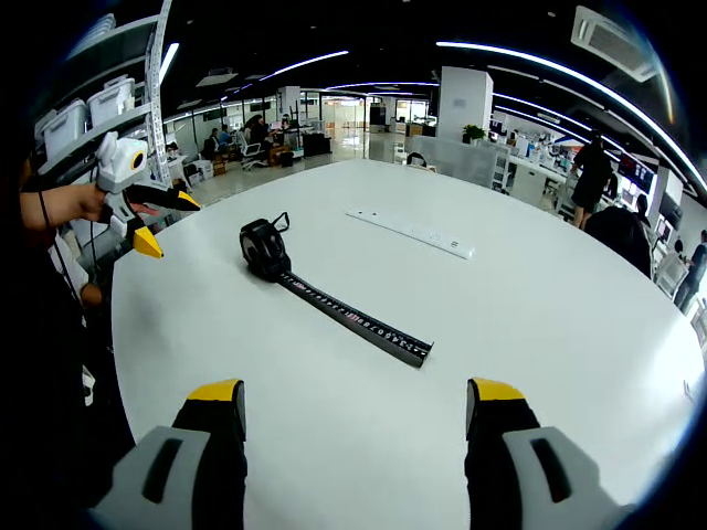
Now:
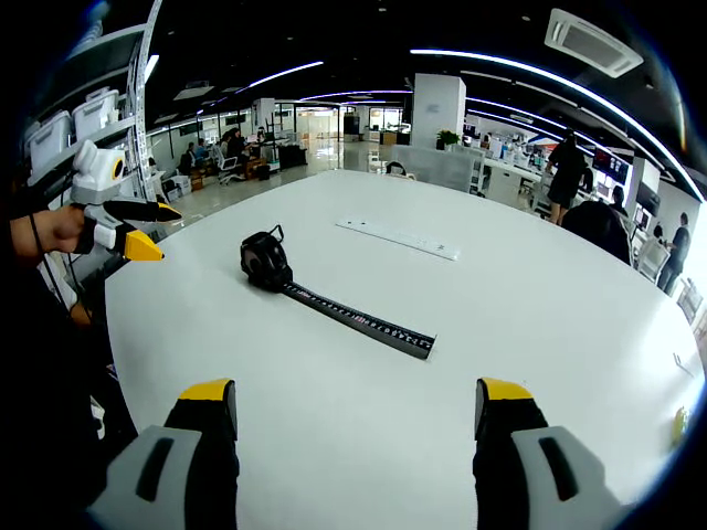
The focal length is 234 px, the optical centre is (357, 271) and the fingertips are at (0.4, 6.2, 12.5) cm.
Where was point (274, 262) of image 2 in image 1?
[270, 250]
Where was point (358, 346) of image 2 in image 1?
[351, 346]
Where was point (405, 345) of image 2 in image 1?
[399, 350]
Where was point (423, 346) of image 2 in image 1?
[418, 353]
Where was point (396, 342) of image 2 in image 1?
[389, 346]
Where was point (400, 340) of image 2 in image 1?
[393, 344]
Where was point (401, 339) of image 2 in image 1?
[394, 343]
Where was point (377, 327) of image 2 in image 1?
[370, 327]
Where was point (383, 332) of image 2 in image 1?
[377, 334]
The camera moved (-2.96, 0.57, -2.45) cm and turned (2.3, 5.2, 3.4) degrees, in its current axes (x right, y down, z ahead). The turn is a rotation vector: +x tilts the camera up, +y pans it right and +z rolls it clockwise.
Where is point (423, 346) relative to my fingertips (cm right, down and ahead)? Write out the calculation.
Match in image 1: (418, 353)
Lens distortion: small
Without the rotation = (418, 353) rotated by (-2.3, -5.2, -3.4) degrees = (401, 359)
Parallax in x = 401 - 423 = -22 px
Pixels from centre = 401 - 357 = 44 px
Depth = (focal length · move right - pixels from centre · move ahead) / parallax = (234 · (-2.96) - 44 · (-2.45)) / (-22) = (-692.64 - (-107.8)) / (-22) = -584.84 / (-22) = 26.6 cm
Right of the camera ≈ 8.0 cm
Down from the camera ≈ 9.1 cm
Offset = (right, down, depth) - fingertips = (8.0, 9.1, 26.6) - (0.4, 6.2, 12.5) = (7.6, 2.9, 14.1) cm
Between the fingers? no
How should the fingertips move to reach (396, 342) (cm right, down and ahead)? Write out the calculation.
Match in image 1: (389, 346)
Lens distortion: small
Without the rotation = (389, 346) rotated by (-2.3, -5.2, -3.4) degrees = (373, 354)
Parallax in x = 373 - 396 = -23 px
Pixels from centre = 373 - 357 = 16 px
Depth = (focal length · move right - pixels from centre · move ahead) / parallax = (234 · (-2.96) - 16 · (-2.45)) / (-23) = (-692.64 - (-39.2)) / (-23) = -653.44 / (-23) = 28.4 cm
Right of the camera ≈ 4.9 cm
Down from the camera ≈ 9.0 cm
Offset = (right, down, depth) - fingertips = (4.9, 9.0, 28.4) - (0.4, 6.2, 12.5) = (4.5, 2.8, 15.9) cm
Between the fingers? no
